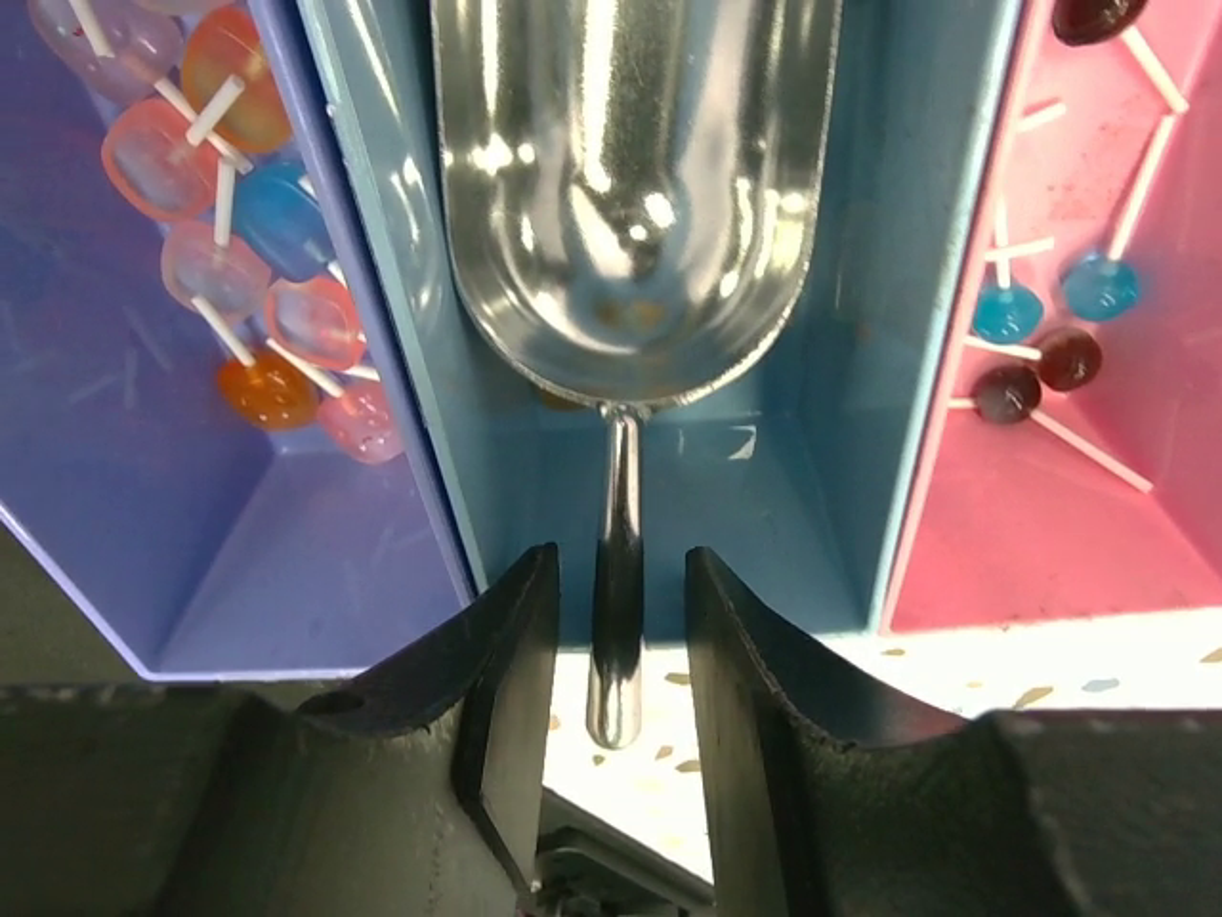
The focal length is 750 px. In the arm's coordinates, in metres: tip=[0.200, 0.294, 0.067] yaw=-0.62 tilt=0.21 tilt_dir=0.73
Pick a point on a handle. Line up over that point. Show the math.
Handle: at (613, 702)
Spot straight below the gripper: (619, 560)
Offset right in the picture ≈ -0.001 m
Offset up in the picture ≈ -0.012 m
Picture right, in the arm's axes = (cos(yaw), sin(yaw)) = (cos(-0.62), sin(-0.62)) = (0.814, -0.581)
Picture up, in the arm's axes = (-sin(yaw), cos(yaw)) = (0.581, 0.814)
Move = offset right * picture right + offset up * picture up = -0.001 * (0.814, -0.581) + (-0.012) * (0.581, 0.814) = (-0.008, -0.009) m
Target = tip + move = (0.200, 0.294) + (-0.008, -0.009) = (0.192, 0.285) m
Length of the move = sqrt((-0.008)^2 + (-0.009)^2) = 0.012 m
Lined up to begin with (within 0.02 m)? 0.012 < 0.02, so yes
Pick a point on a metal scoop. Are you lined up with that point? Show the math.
Metal scoop: at (634, 144)
Spot straight below the gripper: (619, 560)
Offset right in the picture ≈ 0.003 m
Offset up in the picture ≈ 0.078 m
Picture right, in the arm's axes = (cos(yaw), sin(yaw)) = (cos(-0.62), sin(-0.62)) = (0.814, -0.581)
Picture up, in the arm's axes = (-sin(yaw), cos(yaw)) = (0.581, 0.814)
Move = offset right * picture right + offset up * picture up = 0.003 * (0.814, -0.581) + 0.078 * (0.581, 0.814) = (0.048, 0.062) m
Target = tip + move = (0.200, 0.294) + (0.048, 0.062) = (0.248, 0.356) m
Length of the move = sqrt(0.048^2 + 0.062^2) = 0.078 m
Lined up (within 0.02 m)? 0.078 >= 0.02, so no
